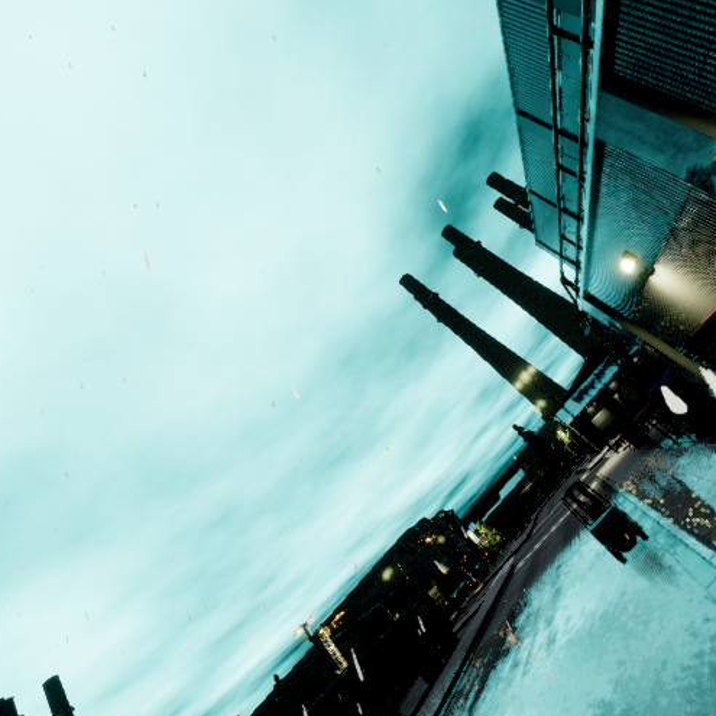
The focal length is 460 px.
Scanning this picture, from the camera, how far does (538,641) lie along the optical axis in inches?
598

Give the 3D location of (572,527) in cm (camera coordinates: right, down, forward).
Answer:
(1388, 1074, 3054)

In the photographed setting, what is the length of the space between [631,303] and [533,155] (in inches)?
726

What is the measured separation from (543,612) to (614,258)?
14591mm

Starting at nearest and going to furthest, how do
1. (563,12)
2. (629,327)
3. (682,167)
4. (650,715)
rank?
(682,167)
(650,715)
(629,327)
(563,12)

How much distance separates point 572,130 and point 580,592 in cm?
1933

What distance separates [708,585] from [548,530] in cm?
3994

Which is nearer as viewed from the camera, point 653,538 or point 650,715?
point 650,715

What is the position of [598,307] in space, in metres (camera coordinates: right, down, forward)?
(6.32, -1.38, 11.88)

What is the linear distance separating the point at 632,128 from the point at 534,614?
1940 cm

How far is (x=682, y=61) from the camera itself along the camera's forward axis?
4.15 m

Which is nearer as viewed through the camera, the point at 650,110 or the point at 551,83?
the point at 650,110

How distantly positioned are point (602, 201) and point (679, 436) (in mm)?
17240

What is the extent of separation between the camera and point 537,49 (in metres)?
17.6

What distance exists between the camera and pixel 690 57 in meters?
4.04

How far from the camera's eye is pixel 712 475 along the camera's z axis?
11.4m

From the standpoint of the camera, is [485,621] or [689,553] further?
[485,621]

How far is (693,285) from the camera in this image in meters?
7.73

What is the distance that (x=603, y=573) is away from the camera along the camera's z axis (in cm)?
1462

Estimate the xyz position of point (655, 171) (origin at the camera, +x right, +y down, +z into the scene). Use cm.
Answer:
(397, -250, 584)

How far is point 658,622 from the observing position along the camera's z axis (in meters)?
8.61

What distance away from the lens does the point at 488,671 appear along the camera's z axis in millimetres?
18344

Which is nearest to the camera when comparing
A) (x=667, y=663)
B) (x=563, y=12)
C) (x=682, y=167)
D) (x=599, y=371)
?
(x=682, y=167)
